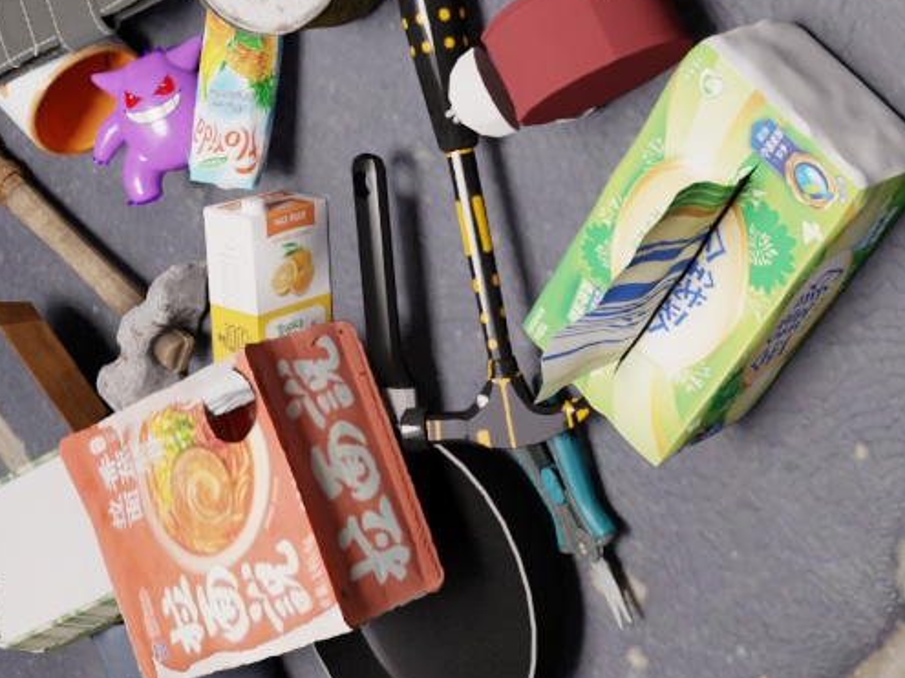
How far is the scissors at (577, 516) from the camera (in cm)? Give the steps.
Edge pixels: (544, 441), (635, 623)
True size across the line of sight: about 11.2 cm
Size in the image = sqrt((635 - 544)^2 + (623 - 441)^2) = 203 px
Focal length: about 1680 px
Distance from the camera = focal length * true size / size in the image = 1680 * 11.2 / 203 = 92.7 cm
